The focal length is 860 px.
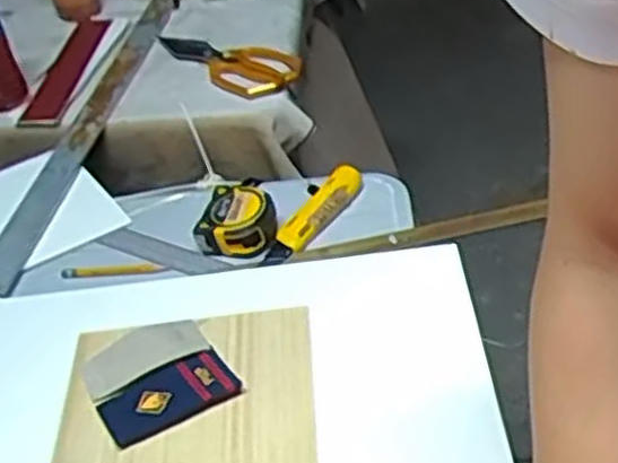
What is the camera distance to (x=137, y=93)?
3.628 ft

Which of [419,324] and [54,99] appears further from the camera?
[54,99]

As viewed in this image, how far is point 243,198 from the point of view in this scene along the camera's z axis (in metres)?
0.83

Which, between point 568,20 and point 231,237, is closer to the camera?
point 568,20

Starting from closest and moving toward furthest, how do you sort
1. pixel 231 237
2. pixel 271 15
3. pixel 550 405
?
pixel 550 405 → pixel 231 237 → pixel 271 15

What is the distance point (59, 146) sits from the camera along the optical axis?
3.309 ft

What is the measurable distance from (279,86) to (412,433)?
0.56 meters

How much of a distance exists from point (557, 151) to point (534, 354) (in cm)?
8.9

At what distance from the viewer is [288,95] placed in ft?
3.55

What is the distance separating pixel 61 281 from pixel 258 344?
21.8cm

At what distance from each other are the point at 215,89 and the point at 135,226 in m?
0.27

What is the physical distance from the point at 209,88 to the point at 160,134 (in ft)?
0.29

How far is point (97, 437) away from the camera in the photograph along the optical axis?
66.4 centimetres

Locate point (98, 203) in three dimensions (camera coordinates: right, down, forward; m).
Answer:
(-0.217, -0.027, 0.944)

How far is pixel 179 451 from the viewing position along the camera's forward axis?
2.133 ft

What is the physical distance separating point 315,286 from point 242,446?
0.18 metres

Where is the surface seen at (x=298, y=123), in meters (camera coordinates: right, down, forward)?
(-0.011, -0.131, 1.079)

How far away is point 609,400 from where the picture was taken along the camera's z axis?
355mm

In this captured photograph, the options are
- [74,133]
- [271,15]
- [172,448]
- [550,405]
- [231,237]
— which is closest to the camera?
[550,405]

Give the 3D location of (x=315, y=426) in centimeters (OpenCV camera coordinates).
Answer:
(0.5, 14.7, 64.6)

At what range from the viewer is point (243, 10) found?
128.0 centimetres

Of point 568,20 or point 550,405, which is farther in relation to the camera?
point 550,405

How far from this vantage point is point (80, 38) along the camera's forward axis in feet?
4.02
